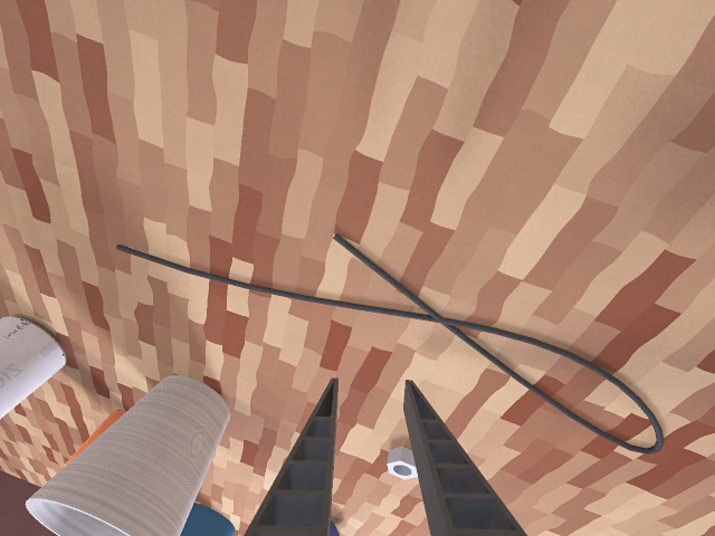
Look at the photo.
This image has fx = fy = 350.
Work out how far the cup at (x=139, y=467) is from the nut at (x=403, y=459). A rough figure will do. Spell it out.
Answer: one hundred fifty-five millimetres
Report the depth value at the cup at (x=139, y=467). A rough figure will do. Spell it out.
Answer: one hundred ninety-five millimetres
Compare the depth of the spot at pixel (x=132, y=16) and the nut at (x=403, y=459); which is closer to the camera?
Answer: the spot at pixel (x=132, y=16)
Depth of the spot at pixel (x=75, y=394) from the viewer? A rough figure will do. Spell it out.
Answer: three hundred nine millimetres
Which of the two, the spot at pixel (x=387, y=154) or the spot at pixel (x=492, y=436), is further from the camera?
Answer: the spot at pixel (x=492, y=436)
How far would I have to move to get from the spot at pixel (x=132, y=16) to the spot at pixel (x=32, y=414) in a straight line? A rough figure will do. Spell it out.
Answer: four hundred eight millimetres
